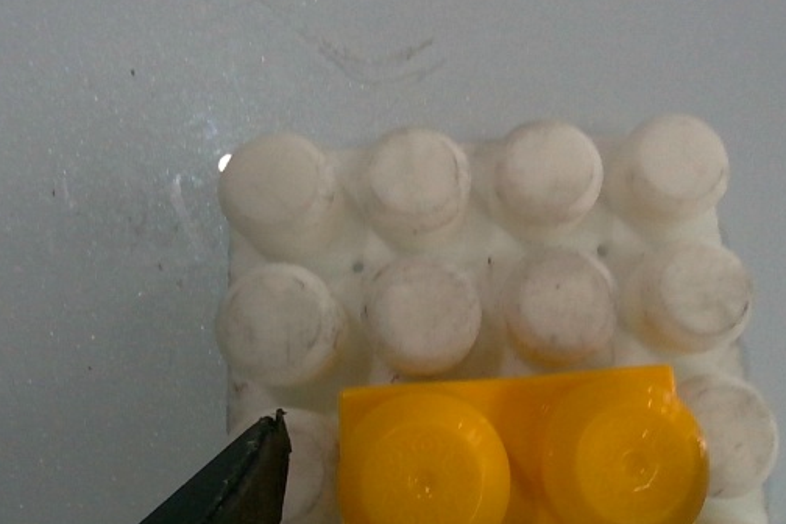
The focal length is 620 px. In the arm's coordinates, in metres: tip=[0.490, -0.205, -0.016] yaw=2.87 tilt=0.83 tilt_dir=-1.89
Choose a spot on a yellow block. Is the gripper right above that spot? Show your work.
Yellow block: at (520, 465)
Spot straight below the gripper: (521, 407)
Gap right in the image ≈ 0.000 m
Gap up in the image ≈ -0.009 m
Image right, in the arm's axes = (cos(yaw), sin(yaw)) = (cos(2.87), sin(2.87)) = (-0.963, 0.268)
Image up, in the arm's axes = (-sin(yaw), cos(yaw)) = (-0.268, -0.963)
Move = gap right · image right + gap up · image up = 0.000 · (-0.963, 0.268) + (-0.009) · (-0.268, -0.963) = (0.002, 0.009) m
Target = tip + move = (0.490, -0.205) + (0.002, 0.009) = (0.492, -0.196) m
Length of the move = √(0.002² + 0.009²) = 0.009 m
Lined up (within 0.02 m)? 0.009 < 0.02, so yes
